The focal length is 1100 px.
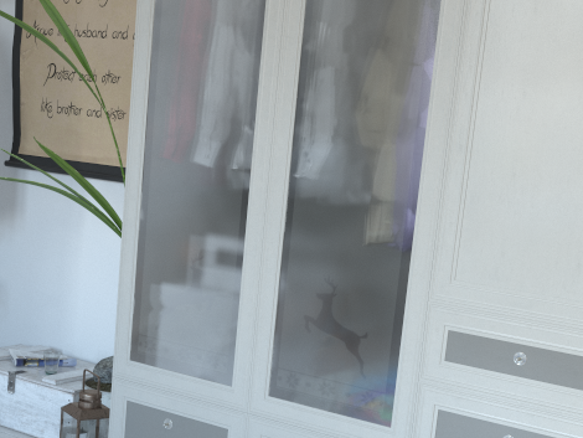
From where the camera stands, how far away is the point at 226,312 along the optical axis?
5575 mm

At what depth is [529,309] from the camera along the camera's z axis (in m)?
2.43

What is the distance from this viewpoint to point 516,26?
245cm

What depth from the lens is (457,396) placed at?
2529mm

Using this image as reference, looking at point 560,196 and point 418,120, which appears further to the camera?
point 418,120

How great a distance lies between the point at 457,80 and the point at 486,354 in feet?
2.03

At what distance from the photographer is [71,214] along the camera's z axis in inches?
165

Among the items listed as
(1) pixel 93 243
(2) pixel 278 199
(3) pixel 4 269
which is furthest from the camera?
(3) pixel 4 269

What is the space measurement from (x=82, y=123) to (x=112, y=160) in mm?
205

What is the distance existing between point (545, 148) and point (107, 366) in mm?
1782

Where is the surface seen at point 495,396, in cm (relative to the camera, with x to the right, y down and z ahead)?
(46, 40, 248)

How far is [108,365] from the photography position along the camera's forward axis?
3616 millimetres

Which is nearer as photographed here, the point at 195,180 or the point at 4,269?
the point at 4,269

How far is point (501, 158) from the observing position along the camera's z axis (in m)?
2.47

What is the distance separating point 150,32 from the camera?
300 centimetres

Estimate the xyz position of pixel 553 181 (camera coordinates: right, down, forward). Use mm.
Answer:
(563, -78, 2407)

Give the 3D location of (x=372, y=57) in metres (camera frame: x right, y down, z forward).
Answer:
(0.38, -0.76, 5.36)

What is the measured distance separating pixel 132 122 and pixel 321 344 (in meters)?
2.35

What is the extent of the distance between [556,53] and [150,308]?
345 cm

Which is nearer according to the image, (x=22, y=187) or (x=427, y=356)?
(x=427, y=356)

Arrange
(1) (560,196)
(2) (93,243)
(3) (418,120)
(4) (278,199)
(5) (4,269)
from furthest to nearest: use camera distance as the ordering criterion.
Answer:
1. (3) (418,120)
2. (5) (4,269)
3. (2) (93,243)
4. (4) (278,199)
5. (1) (560,196)

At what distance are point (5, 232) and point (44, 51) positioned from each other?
2.43ft

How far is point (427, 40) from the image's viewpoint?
213 inches
